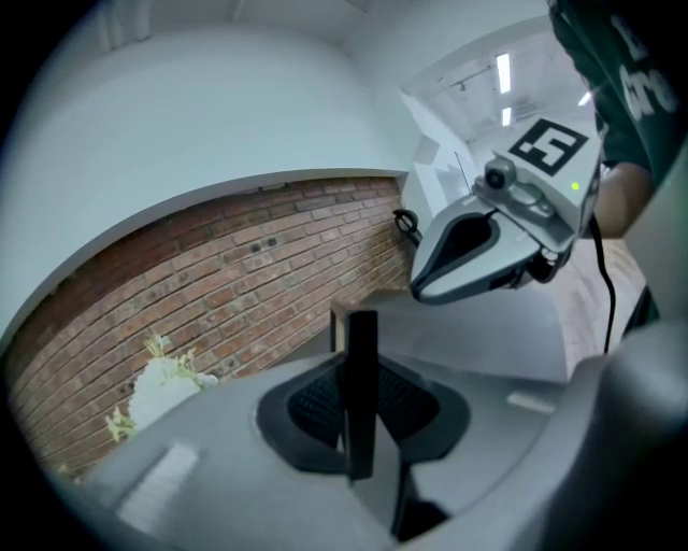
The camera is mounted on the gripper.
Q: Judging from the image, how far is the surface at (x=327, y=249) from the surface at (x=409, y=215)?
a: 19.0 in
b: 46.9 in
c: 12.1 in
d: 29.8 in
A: a
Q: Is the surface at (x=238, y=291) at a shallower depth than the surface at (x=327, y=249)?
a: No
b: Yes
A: b
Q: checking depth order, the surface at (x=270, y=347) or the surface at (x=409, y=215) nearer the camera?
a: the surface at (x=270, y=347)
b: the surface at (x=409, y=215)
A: a
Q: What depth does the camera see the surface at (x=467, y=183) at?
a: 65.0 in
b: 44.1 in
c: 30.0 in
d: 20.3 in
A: a
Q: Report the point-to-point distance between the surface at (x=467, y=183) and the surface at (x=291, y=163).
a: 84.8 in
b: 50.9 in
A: a
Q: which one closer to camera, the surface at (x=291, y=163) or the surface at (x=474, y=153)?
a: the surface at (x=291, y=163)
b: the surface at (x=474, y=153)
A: a
